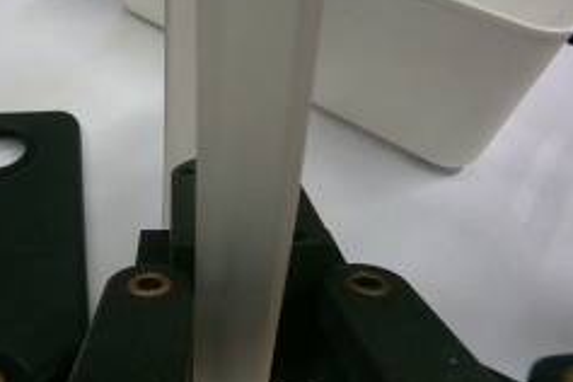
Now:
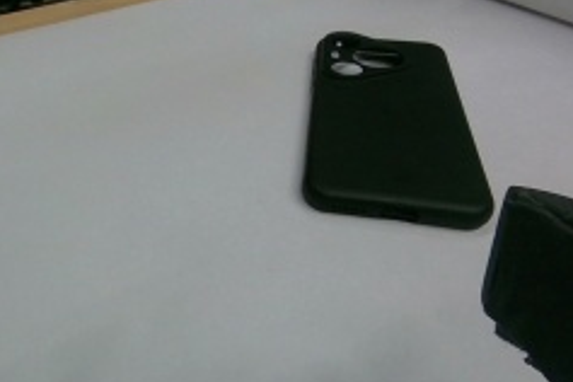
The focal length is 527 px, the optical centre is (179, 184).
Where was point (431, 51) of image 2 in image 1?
[62, 126]
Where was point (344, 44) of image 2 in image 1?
out of view
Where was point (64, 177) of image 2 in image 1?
out of view
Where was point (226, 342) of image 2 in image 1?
out of view
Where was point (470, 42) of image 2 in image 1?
[116, 93]
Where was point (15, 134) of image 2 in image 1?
out of view
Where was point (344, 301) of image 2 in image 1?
out of view
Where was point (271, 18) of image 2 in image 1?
out of view
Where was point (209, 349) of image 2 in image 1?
out of view
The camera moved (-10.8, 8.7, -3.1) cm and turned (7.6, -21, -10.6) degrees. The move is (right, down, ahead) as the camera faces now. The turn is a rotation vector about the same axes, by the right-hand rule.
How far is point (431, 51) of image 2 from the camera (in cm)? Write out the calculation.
Match in image 1: (62, 126)
Lens distortion: small
Without the rotation = (62, 126) rotated by (-7.6, 21, 10.6) degrees = (263, 194)
Parallax in x = 263 - 431 = -168 px
Pixels from centre = 263 - 179 = 84 px
Depth = (focal length * move right - pixels from centre * move ahead) / parallax = (527 * (-10.8) - 84 * (-3.1)) / (-168) = (-5691.6 - (-260.4)) / (-168) = -5431.2 / (-168) = 32.3 cm
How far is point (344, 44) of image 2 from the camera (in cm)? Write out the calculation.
Match in image 1: out of view, so can't triangulate
Depth: about 32.6 cm
